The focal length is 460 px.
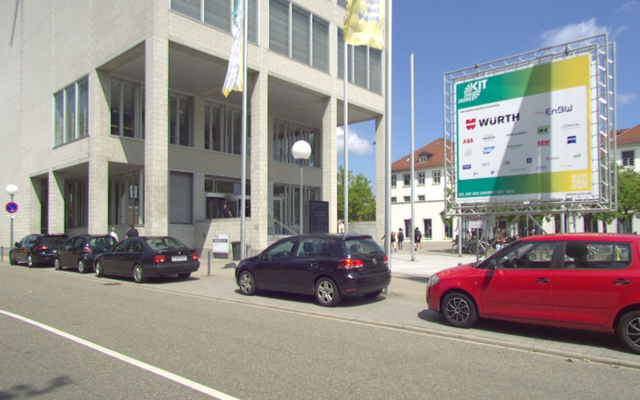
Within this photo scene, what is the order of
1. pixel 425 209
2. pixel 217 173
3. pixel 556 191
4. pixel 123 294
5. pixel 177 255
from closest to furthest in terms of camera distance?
1. pixel 556 191
2. pixel 123 294
3. pixel 177 255
4. pixel 217 173
5. pixel 425 209

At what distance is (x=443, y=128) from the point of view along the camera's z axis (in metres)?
11.8

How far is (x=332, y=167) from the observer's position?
85.7 ft

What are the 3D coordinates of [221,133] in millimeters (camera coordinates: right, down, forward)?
(-7328, -4768, 33948)

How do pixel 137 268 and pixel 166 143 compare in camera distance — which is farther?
pixel 166 143

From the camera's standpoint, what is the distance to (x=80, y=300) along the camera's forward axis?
403 inches

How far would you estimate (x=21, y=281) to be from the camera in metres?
14.7

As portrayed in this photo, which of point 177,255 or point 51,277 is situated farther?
point 51,277

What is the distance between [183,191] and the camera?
990 inches

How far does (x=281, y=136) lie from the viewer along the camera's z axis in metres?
32.0

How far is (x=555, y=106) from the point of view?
10.3 meters

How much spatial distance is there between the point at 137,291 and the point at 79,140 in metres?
13.3

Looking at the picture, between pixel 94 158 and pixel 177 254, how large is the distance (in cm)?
1047

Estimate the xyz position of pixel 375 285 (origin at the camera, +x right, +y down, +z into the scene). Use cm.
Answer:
(115, 171, 940)

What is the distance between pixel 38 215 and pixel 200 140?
11.4m

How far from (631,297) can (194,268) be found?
11.4 meters

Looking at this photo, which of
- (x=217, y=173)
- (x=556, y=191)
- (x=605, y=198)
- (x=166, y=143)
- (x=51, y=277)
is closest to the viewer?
(x=605, y=198)

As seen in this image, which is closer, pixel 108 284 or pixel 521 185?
pixel 521 185

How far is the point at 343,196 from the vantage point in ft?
60.8

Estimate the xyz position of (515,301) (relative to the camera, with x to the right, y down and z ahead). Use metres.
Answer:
(2.88, 1.46, 6.77)

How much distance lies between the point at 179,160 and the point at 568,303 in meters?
21.7

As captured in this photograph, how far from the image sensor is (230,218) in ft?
79.0

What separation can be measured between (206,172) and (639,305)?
22.8m
